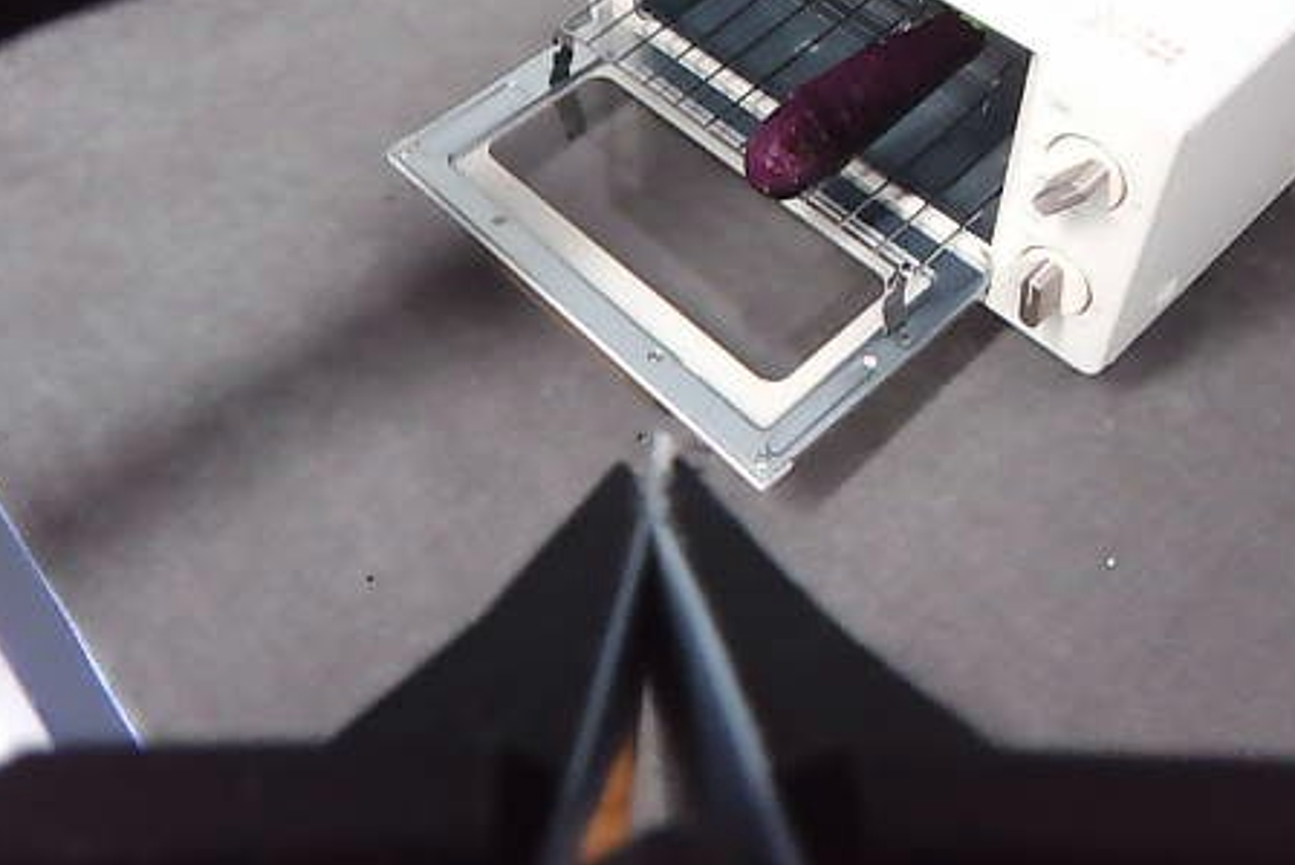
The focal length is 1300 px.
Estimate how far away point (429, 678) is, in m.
0.087
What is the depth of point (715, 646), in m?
0.091
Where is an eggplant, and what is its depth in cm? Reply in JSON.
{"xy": [842, 108], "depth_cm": 61.3}
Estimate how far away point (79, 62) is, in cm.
83.0
